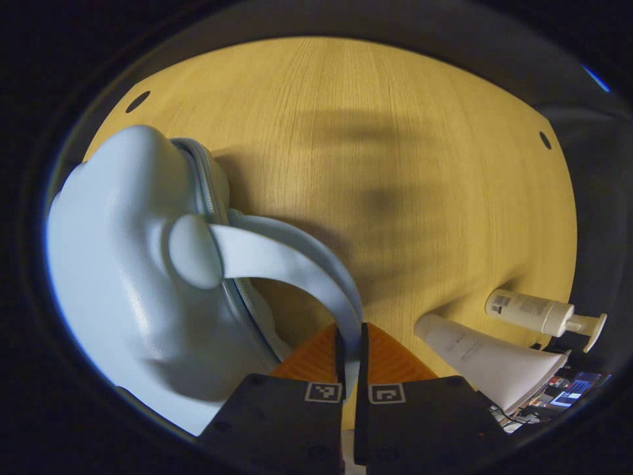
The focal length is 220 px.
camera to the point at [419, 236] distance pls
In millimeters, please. Around 188 mm.
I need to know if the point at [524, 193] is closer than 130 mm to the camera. no
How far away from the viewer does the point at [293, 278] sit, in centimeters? Depth: 11.1 cm.
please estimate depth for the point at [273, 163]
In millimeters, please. Somewhere near 180 mm.
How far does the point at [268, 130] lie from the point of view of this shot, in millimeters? Looks like 179 mm.
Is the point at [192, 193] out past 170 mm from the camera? no
